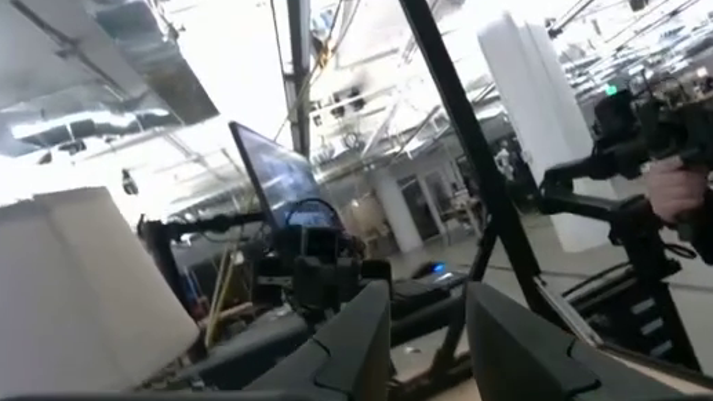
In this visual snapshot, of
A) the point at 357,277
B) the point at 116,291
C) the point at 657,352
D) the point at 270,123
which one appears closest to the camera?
the point at 116,291

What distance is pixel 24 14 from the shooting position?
3437 mm

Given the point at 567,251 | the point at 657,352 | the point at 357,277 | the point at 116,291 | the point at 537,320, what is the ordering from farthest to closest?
the point at 567,251 → the point at 657,352 → the point at 357,277 → the point at 116,291 → the point at 537,320

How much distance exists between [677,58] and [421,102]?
282.9 centimetres

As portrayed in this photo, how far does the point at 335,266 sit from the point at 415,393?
279mm

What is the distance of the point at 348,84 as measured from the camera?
565.2 cm

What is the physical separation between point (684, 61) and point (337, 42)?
3680 mm

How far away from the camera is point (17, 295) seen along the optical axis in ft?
1.43

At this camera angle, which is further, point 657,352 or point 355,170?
point 355,170

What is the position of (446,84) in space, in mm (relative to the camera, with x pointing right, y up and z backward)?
(165, 211, -819)

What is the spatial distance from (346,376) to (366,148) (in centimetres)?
559.8

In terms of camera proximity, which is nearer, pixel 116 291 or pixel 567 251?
pixel 116 291

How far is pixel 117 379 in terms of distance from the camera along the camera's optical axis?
1.453ft

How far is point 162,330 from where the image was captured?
1.656 feet

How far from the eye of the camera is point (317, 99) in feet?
18.41

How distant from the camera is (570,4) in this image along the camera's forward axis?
15.755 ft

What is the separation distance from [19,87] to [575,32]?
5464 mm

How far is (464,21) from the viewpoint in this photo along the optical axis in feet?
14.16

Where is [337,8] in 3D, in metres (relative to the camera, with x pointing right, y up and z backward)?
(-0.171, 1.793, -4.295)

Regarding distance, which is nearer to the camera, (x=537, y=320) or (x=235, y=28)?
(x=537, y=320)

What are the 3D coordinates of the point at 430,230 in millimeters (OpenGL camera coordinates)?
(888, -362, -5238)

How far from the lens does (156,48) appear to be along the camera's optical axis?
12.982 ft

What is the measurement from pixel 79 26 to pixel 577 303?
4158 mm
